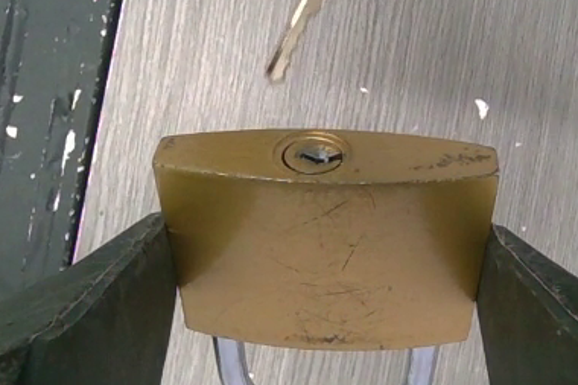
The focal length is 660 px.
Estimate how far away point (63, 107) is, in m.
0.33
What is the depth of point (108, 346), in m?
0.10
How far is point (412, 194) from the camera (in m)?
0.12
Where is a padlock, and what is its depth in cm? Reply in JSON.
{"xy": [326, 221], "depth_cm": 12.7}
